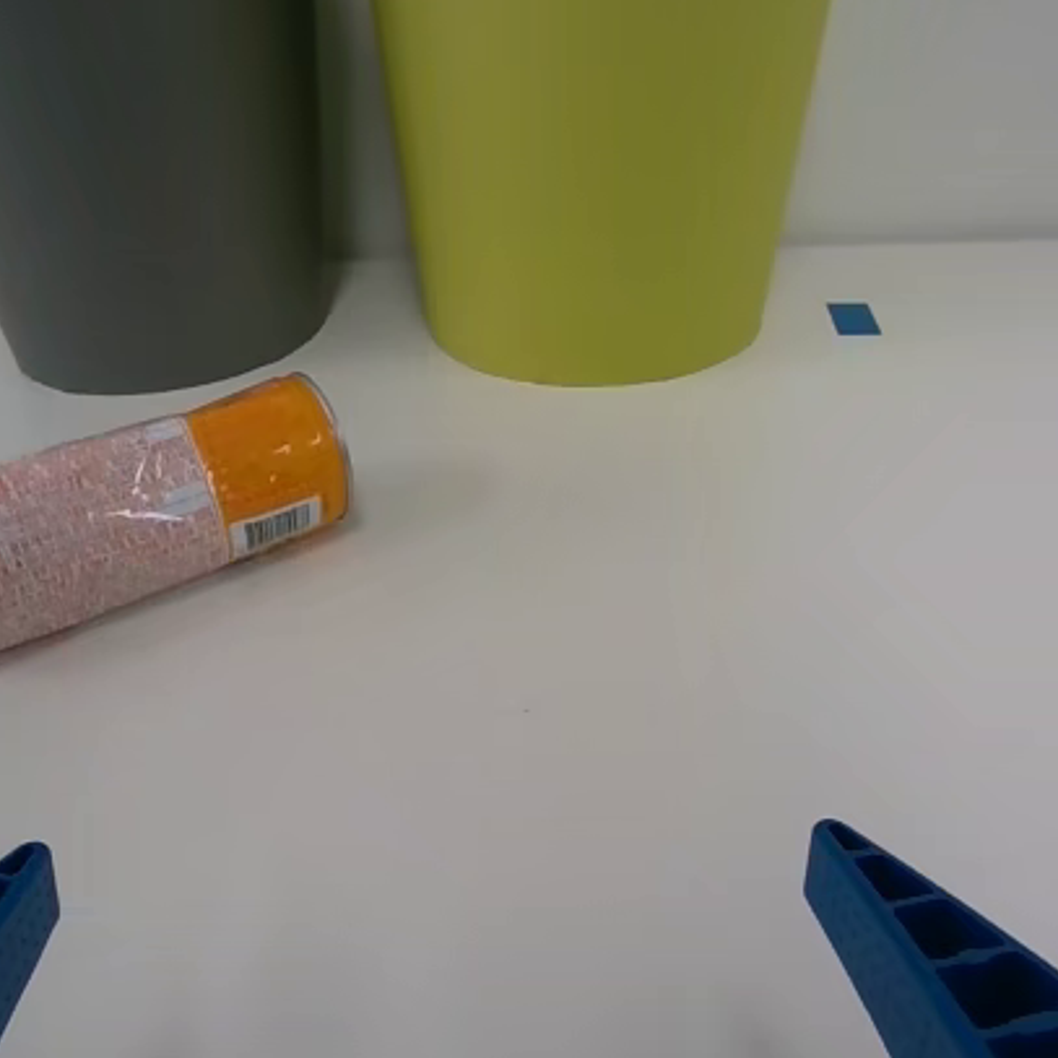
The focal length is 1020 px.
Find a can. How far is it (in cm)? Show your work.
Pixel: (61, 539)
Opposite edges: (99, 435), (150, 593)
Span in the image = sqrt((150 - 99)^2 + (593 - 435)^2) = 166 px
Actual span: about 5.0 cm
Depth = focal length * actual span / span in the image = 1020 * 5.0 / 166 = 30.7 cm
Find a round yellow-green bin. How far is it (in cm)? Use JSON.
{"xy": [599, 24], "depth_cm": 34.3}
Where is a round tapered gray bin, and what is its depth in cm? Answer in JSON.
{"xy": [105, 24], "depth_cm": 36.2}
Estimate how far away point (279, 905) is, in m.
0.230
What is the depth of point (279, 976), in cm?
21.6
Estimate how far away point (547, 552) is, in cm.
33.6
